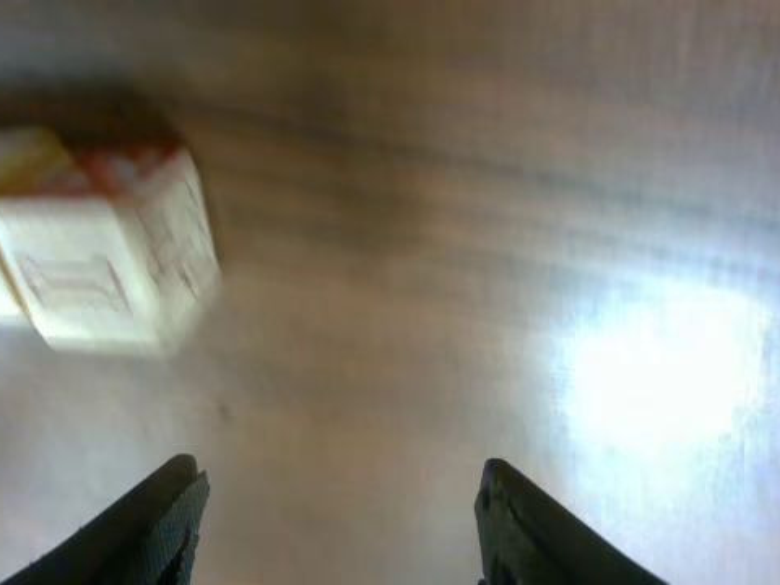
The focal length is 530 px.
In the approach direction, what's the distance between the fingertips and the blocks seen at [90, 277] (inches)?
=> 0.8 in
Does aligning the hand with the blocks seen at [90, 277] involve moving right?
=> no
